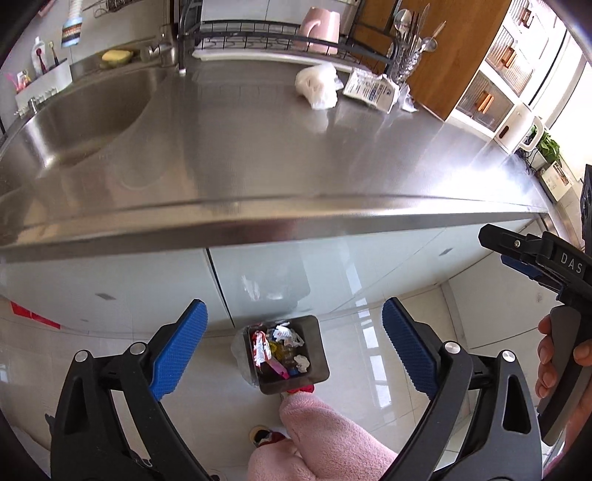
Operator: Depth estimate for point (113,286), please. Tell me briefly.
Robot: Somewhere near 258 mm.
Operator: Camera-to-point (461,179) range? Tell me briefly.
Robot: It's 278 mm away.
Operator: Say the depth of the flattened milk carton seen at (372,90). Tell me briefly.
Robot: It's 299 mm away.
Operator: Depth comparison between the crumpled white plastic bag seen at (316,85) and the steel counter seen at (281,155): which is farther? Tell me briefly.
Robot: Probably the crumpled white plastic bag.
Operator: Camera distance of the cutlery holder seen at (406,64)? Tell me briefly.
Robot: Depth: 336 mm.
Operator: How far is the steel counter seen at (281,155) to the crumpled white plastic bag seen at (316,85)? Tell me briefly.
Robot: They're about 136 mm apart.
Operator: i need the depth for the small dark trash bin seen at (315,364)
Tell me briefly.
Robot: Around 593 mm.
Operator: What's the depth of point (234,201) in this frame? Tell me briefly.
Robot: Its depth is about 168 mm.
